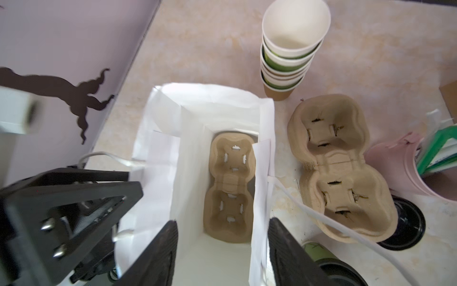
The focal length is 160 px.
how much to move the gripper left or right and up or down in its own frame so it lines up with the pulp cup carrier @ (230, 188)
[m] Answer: right 0.023, down 0.193
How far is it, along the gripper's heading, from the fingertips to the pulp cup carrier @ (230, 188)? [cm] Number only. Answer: 22.9
